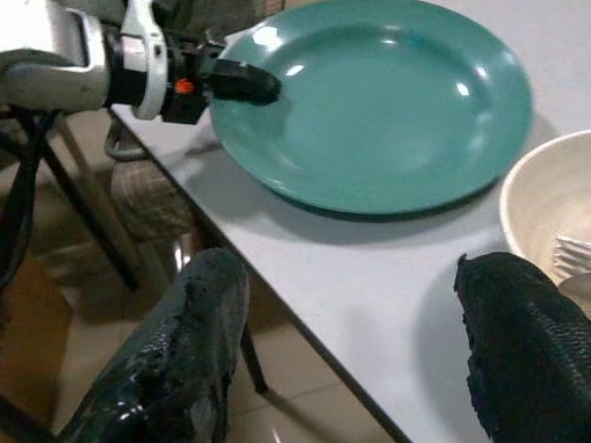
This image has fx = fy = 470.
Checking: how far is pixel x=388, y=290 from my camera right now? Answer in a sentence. Pixel x=388, y=290 sits 0.265 metres from the camera.
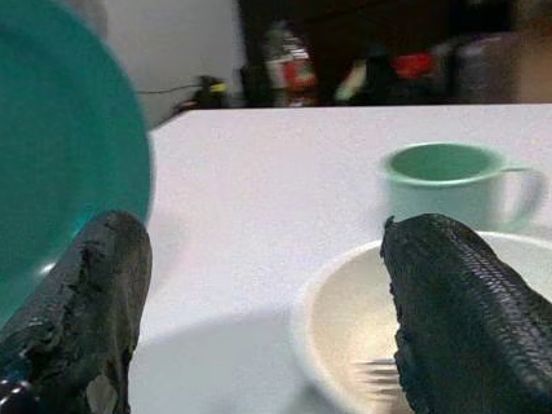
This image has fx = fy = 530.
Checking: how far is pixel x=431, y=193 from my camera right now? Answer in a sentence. Pixel x=431, y=193 sits 0.377 metres from the camera.
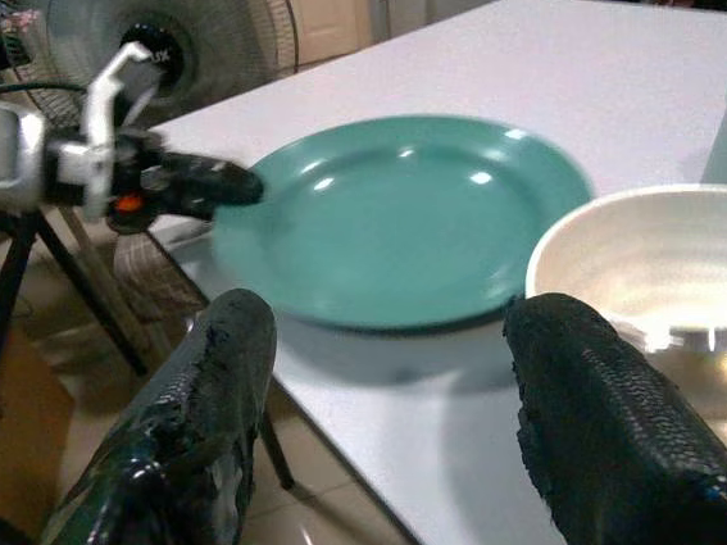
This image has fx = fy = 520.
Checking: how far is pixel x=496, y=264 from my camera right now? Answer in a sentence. Pixel x=496, y=264 sits 0.299 metres from the camera.
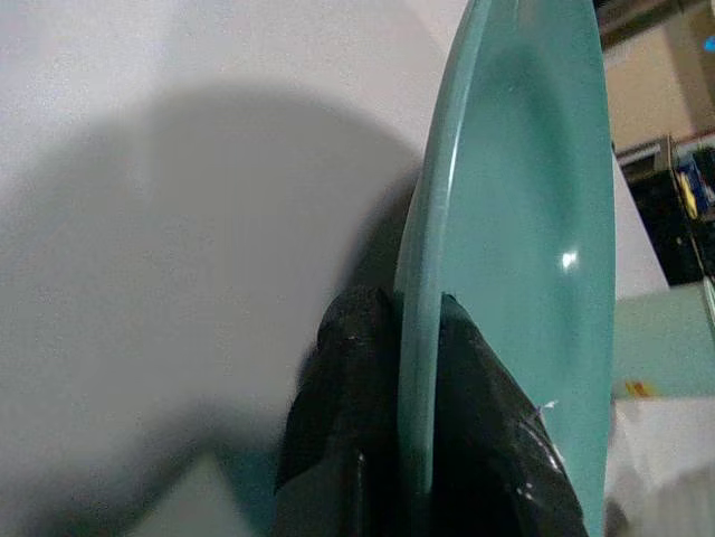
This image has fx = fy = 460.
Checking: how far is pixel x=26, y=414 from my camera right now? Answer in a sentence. Pixel x=26, y=414 sits 0.080 metres from the camera.
